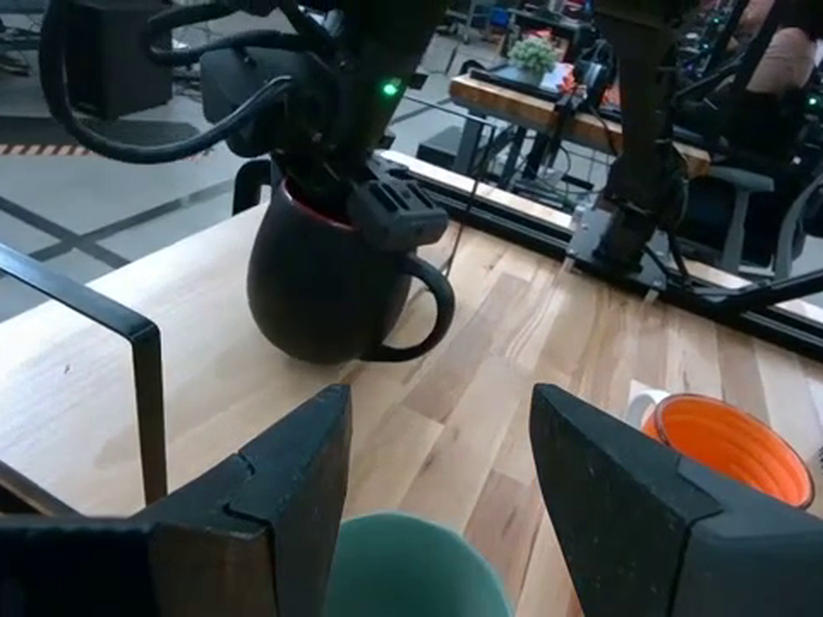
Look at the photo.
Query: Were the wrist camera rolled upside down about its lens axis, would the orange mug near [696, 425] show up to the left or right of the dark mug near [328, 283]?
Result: left
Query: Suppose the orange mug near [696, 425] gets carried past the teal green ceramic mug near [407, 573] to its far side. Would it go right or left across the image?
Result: left
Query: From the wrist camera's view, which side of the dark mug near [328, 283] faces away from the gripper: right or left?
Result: left
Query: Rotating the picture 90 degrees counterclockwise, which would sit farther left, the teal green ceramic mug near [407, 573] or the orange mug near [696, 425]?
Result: the orange mug
